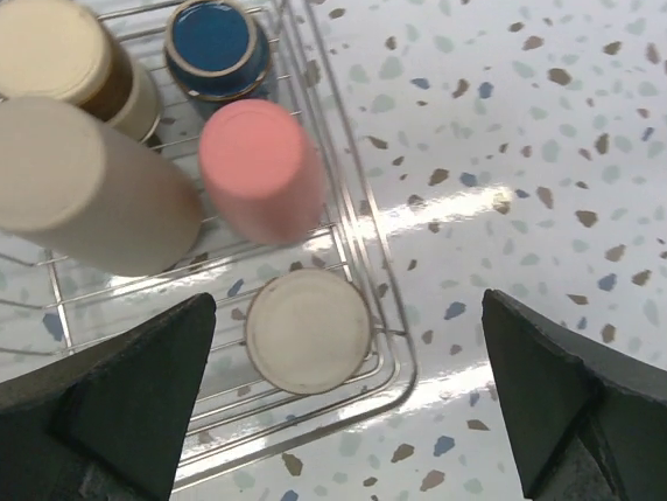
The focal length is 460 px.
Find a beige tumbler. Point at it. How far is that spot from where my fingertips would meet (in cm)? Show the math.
Where the fingertips would meet: pixel (349, 299), depth: about 14.8 cm
Beige tumbler: pixel (83, 192), depth: about 19.1 cm
Forward = object depth - fingertip depth = 19.1 - 14.8 = 4.3 cm
Right of the fingertips: about -11.6 cm
Down from the fingertips: about -3.8 cm
Total distance = sqrt(forward^2 + right^2 + down^2) = sqrt(4.3^2 + (-11.6)^2 + (-3.8)^2) = 12.9 cm
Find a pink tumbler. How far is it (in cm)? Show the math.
Position in the image: (259, 162)
Edge pixels: (210, 195), (315, 149)
Size in the image = sqrt((315 - 210)^2 + (195 - 149)^2) = 115 px
Physical size: about 5.9 cm
Distance from the camera = focal length * physical size / size in the image = 460 * 5.9 / 115 = 23.6 cm
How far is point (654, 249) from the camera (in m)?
0.391
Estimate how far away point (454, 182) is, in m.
0.377
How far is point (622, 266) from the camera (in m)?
0.385
